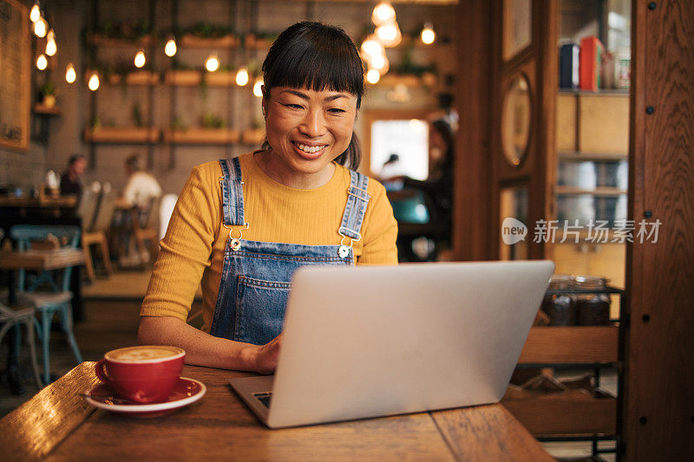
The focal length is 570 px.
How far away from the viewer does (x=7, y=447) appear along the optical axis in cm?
58

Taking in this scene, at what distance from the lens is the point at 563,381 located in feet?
7.38

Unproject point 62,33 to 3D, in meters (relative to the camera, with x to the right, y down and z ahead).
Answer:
(-4.01, -2.78, 8.09)

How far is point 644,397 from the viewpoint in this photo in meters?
1.81

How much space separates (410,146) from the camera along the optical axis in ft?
29.2

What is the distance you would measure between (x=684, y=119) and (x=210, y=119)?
739 cm

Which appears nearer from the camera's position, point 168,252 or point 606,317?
point 168,252

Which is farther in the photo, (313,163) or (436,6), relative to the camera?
(436,6)

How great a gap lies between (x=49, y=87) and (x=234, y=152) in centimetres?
258

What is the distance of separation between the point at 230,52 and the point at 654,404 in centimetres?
792

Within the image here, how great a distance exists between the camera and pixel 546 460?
0.59 metres

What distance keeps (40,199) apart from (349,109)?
5.62m

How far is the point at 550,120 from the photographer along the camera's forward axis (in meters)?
2.37

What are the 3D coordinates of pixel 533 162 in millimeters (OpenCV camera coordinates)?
(813, -298, 2500)

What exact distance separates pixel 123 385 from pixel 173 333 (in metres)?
0.34

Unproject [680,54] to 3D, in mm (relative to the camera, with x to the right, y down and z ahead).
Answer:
(1032, -548, 1779)

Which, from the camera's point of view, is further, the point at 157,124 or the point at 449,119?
the point at 157,124

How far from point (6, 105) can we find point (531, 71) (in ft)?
20.7

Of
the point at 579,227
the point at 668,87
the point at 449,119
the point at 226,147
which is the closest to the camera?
the point at 668,87

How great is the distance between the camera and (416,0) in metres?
8.48

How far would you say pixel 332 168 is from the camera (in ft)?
4.27

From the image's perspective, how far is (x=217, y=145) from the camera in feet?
28.0

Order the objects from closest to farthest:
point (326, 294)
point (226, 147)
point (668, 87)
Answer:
point (326, 294), point (668, 87), point (226, 147)
